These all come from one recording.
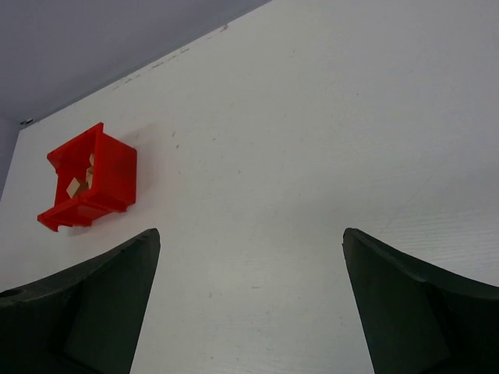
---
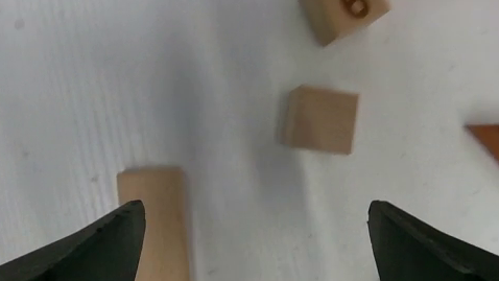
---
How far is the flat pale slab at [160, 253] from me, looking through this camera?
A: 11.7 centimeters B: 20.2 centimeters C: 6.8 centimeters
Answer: B
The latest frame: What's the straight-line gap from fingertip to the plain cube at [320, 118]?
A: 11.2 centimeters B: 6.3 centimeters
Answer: B
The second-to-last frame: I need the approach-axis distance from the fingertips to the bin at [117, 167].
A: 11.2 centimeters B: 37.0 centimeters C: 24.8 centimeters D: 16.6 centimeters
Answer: C
